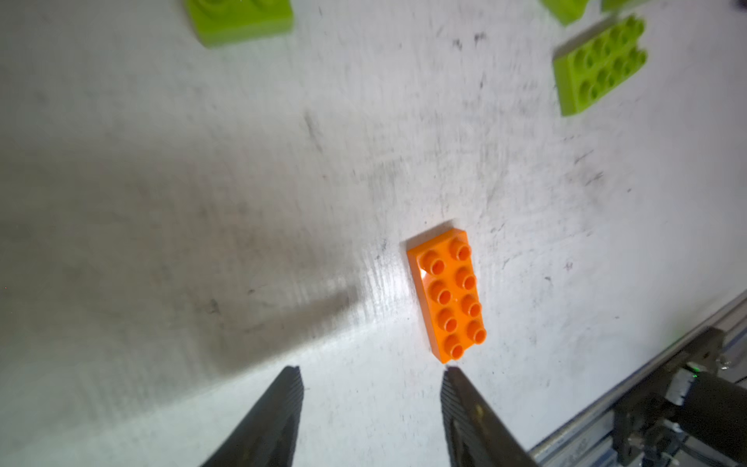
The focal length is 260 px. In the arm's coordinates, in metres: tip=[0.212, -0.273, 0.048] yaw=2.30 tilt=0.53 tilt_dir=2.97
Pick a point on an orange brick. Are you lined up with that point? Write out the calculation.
Orange brick: at (444, 279)
Going straight down, the gripper lands at: (341, 333)
Offset right in the image ≈ 0.052 m
Offset up in the image ≈ 0.022 m
Image right, in the arm's axes = (cos(yaw), sin(yaw)) = (cos(2.30), sin(2.30)) = (-0.666, 0.746)
Image up, in the arm's axes = (-sin(yaw), cos(yaw)) = (-0.746, -0.666)
Move = offset right * image right + offset up * image up = 0.052 * (-0.666, 0.746) + 0.022 * (-0.746, -0.666) = (-0.051, 0.024) m
Target = tip + move = (0.212, -0.273) + (-0.051, 0.024) = (0.161, -0.249) m
Distance to move = sqrt((-0.051)^2 + 0.024^2) = 0.056 m
Lined up (within 0.02 m)? 0.056 >= 0.02, so no
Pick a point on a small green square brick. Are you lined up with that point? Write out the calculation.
Small green square brick: at (603, 62)
Going straight down, the gripper lands at: (341, 333)
Offset right in the image ≈ 0.154 m
Offset up in the image ≈ 0.132 m
Image right, in the arm's axes = (cos(yaw), sin(yaw)) = (cos(2.30), sin(2.30)) = (-0.666, 0.746)
Image up, in the arm's axes = (-sin(yaw), cos(yaw)) = (-0.746, -0.666)
Move = offset right * image right + offset up * image up = 0.154 * (-0.666, 0.746) + 0.132 * (-0.746, -0.666) = (-0.201, 0.027) m
Target = tip + move = (0.212, -0.273) + (-0.201, 0.027) = (0.011, -0.246) m
Distance to move = sqrt((-0.201)^2 + 0.027^2) = 0.203 m
Lined up (within 0.02 m)? 0.203 >= 0.02, so no
